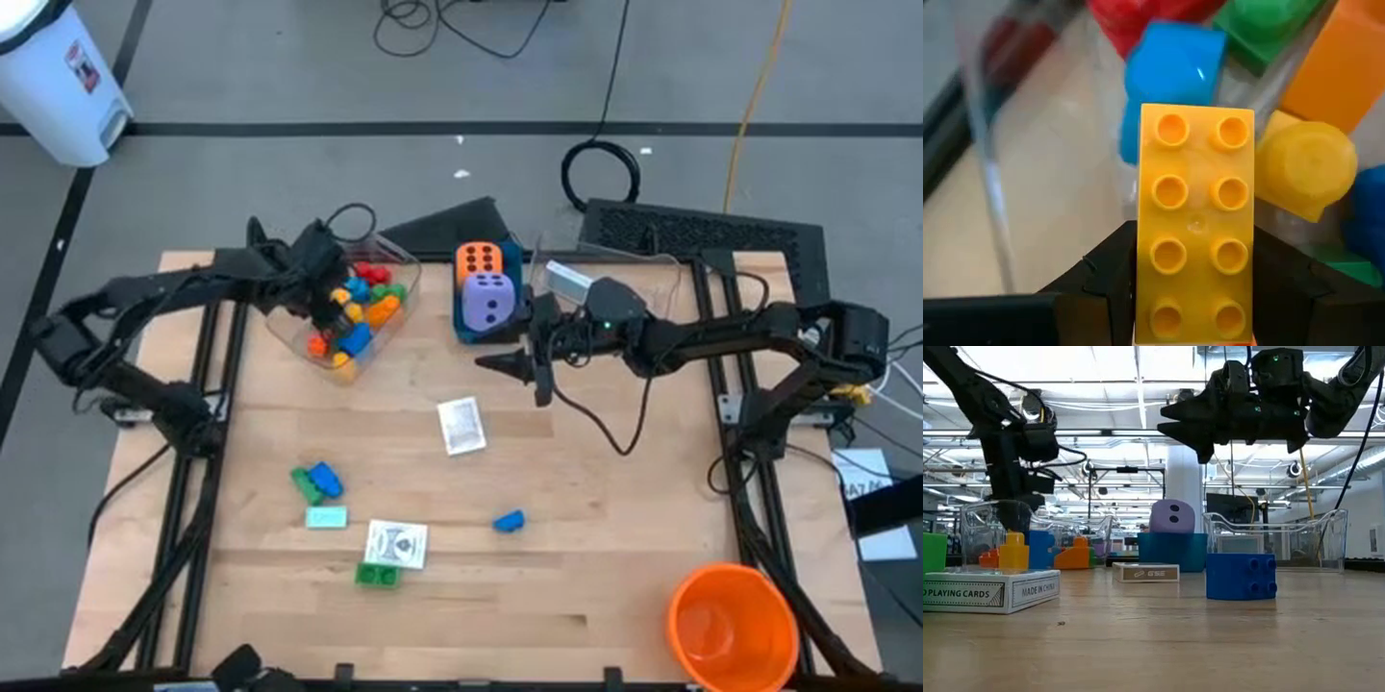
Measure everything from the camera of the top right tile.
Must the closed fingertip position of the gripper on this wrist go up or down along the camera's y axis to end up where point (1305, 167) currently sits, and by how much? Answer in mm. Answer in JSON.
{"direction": "up", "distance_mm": 22}

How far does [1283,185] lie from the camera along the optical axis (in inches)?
3.43

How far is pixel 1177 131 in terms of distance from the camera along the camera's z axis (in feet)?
0.273

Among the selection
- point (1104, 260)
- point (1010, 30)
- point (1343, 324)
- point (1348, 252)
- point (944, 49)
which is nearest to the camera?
point (1343, 324)

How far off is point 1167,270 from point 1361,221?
94 millimetres

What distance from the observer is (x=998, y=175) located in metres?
0.172

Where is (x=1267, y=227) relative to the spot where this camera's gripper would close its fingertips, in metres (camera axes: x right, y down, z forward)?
(0.042, 0.005, 0.036)

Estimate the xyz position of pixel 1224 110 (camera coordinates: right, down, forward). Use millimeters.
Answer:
(19, -17, 84)

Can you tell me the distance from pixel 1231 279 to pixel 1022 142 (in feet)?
0.447

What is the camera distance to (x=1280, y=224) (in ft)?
0.473

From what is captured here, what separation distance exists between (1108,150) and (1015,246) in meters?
0.073

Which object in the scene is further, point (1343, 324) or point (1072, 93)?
point (1072, 93)

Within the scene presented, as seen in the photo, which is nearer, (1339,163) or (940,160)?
(1339,163)

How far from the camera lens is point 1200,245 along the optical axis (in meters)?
0.080

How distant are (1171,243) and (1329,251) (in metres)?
0.088

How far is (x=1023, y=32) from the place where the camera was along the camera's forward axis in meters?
0.157

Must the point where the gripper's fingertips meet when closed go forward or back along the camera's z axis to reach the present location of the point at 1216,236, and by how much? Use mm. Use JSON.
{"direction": "back", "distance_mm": 28}

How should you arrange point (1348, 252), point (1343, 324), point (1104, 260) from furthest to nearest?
point (1348, 252)
point (1104, 260)
point (1343, 324)

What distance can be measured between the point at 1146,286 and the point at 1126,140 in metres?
0.053

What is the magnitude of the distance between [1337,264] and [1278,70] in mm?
88

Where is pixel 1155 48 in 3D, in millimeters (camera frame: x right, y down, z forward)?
(0, -42, 104)

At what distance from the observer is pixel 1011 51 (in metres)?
0.157

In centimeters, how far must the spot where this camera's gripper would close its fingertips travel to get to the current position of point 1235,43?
7.7

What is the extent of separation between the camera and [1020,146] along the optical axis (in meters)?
0.171

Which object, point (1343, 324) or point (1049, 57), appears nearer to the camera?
point (1343, 324)

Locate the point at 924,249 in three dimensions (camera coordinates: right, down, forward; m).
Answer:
(-0.129, 0.043, 0.174)

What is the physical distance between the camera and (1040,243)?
0.166m
